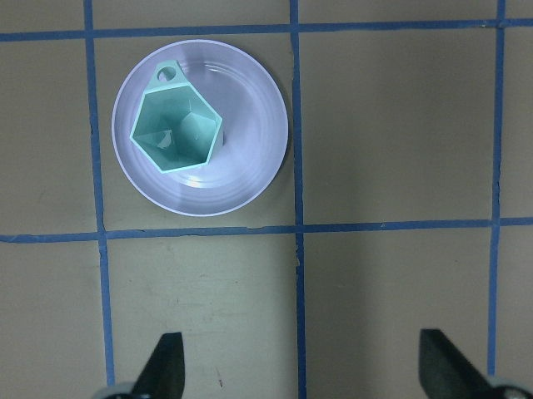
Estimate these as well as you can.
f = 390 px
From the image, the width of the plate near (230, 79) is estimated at 202 millimetres.
